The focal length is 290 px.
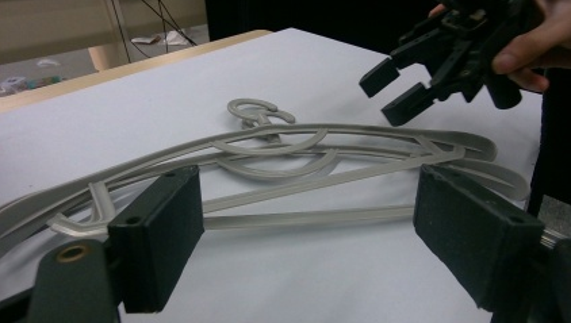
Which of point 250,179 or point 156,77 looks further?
point 156,77

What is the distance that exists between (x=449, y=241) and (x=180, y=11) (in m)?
1.910

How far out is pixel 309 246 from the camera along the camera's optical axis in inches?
8.78

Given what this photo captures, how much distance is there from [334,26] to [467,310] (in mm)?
1131

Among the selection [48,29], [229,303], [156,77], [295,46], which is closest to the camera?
[229,303]

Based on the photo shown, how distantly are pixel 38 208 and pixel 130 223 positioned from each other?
20.3cm

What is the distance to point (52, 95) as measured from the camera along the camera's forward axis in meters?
0.426

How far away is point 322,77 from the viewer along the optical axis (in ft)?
1.571

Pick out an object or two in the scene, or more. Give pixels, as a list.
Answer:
- hangers [283,161]

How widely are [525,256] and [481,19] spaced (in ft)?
0.818

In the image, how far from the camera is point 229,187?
0.874 feet

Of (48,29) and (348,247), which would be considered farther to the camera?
(48,29)

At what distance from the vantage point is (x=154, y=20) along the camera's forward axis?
1.598 m

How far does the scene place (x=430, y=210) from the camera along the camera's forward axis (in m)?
0.092

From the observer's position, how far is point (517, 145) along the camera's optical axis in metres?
0.349

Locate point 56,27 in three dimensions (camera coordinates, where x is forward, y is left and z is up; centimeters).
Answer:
(136.8, 107.8, 63.0)

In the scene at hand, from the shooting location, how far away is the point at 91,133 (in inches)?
12.49

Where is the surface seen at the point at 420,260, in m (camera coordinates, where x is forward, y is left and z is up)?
(0.221, -0.102, -0.075)
